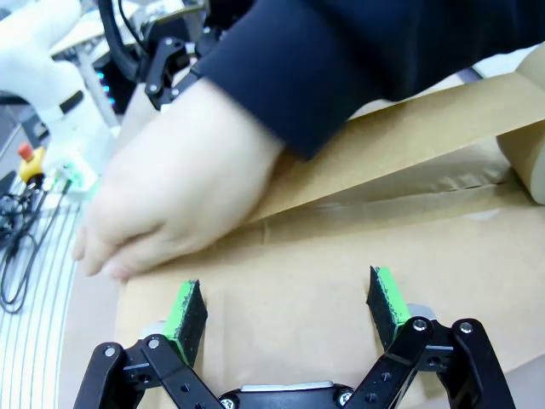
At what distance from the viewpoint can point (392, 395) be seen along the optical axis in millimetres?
70

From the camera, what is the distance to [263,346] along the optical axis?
142 mm

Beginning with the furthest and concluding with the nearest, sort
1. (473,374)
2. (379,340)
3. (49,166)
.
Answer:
(49,166), (379,340), (473,374)

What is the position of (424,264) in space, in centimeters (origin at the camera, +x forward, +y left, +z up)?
(15.7, -8.4, -3.0)

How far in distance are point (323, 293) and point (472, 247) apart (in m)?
0.095

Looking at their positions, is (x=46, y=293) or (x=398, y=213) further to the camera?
(x=46, y=293)

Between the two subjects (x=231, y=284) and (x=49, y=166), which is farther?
(x=49, y=166)

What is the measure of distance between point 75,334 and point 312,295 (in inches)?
10.17

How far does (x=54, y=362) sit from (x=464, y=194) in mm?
565

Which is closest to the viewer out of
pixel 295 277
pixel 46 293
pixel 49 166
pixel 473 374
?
pixel 473 374

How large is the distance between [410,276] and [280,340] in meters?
0.076

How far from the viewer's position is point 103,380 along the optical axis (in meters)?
0.081

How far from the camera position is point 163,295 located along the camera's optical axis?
16.6 cm

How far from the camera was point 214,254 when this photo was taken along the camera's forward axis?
185mm

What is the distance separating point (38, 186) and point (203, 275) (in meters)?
0.641

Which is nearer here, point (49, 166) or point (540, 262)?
point (540, 262)

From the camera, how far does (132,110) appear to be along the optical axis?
480 millimetres

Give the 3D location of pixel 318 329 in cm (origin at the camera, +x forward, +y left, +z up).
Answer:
(14.4, -2.3, -5.8)

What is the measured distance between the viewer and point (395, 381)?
0.245ft

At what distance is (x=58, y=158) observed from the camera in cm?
51.0

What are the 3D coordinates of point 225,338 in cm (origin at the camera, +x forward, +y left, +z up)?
(14.6, 2.4, -6.4)

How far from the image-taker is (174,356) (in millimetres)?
93

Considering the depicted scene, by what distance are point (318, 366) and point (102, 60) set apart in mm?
2292
